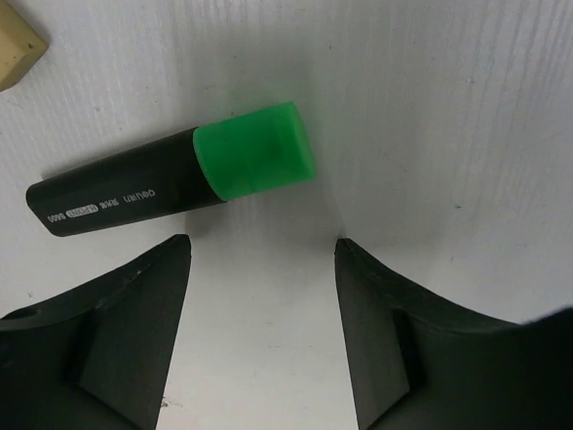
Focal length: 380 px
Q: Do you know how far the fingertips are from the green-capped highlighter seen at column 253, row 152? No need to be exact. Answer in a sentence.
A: I'd put it at 5 cm.
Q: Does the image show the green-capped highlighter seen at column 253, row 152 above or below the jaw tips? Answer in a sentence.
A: In the image, the green-capped highlighter seen at column 253, row 152 is above the jaw tips.
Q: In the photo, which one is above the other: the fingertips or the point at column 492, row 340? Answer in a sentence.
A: In the photo, the fingertips are above the point at column 492, row 340.
